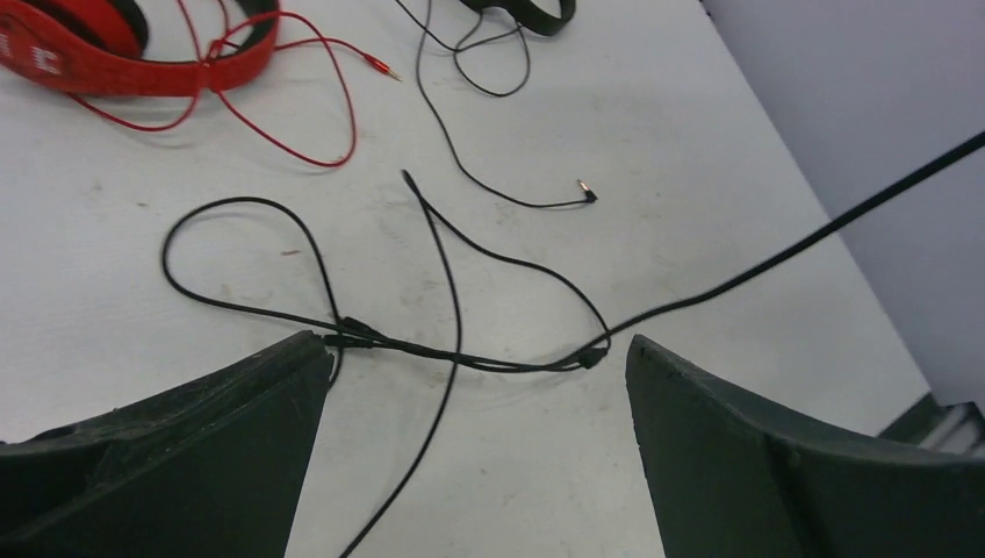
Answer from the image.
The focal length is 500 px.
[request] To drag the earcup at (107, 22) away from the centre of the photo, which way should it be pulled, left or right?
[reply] left
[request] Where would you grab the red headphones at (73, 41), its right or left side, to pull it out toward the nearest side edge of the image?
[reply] left
